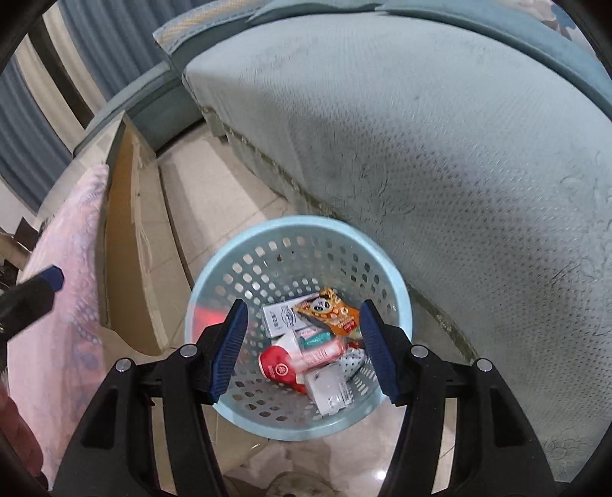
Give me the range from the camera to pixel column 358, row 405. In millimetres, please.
190 millimetres
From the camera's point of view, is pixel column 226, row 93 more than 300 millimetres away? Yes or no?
Yes
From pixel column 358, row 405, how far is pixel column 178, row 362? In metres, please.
0.193 metres
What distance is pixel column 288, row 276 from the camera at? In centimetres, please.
41.6 centimetres
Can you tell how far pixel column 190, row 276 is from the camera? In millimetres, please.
619 millimetres
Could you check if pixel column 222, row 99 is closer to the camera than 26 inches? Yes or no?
Yes
